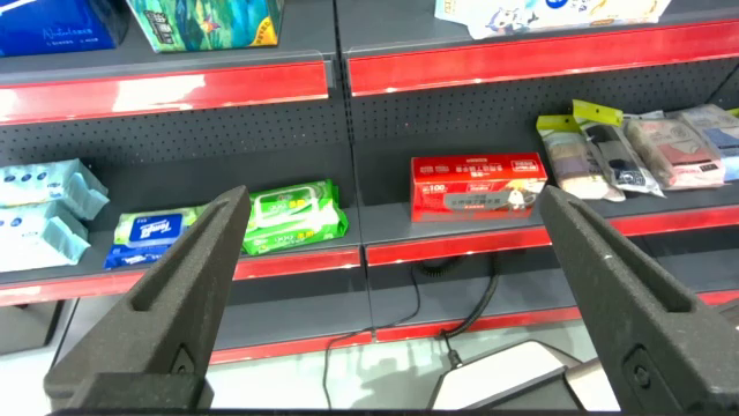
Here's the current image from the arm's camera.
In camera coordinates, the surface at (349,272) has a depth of 0.945 metres.
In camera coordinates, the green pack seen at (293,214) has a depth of 0.607 metres.
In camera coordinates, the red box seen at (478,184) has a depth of 0.593 metres.
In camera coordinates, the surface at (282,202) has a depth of 0.619 metres.
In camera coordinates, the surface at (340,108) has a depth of 0.733 metres.
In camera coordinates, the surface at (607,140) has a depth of 0.694 metres.
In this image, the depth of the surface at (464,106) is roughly 0.757 metres.
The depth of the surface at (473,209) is 0.639 metres.
